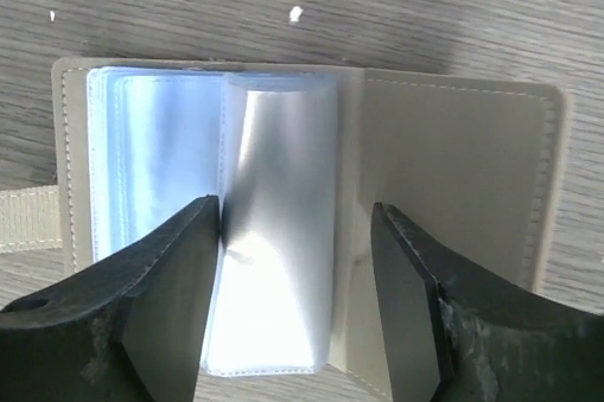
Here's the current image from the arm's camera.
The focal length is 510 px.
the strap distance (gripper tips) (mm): 91
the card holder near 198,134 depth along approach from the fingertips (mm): 22
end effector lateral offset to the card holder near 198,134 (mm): 28 left
